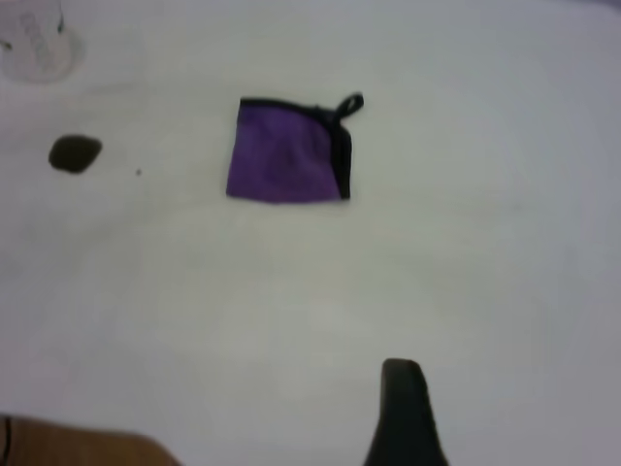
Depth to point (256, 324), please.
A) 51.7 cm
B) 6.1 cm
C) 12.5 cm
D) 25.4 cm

A

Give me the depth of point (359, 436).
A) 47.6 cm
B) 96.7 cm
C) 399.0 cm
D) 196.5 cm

A

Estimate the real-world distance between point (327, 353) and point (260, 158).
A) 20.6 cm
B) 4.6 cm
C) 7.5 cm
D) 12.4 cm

A

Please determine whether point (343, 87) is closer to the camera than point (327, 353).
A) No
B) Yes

A

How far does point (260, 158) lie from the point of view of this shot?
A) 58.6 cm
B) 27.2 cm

A

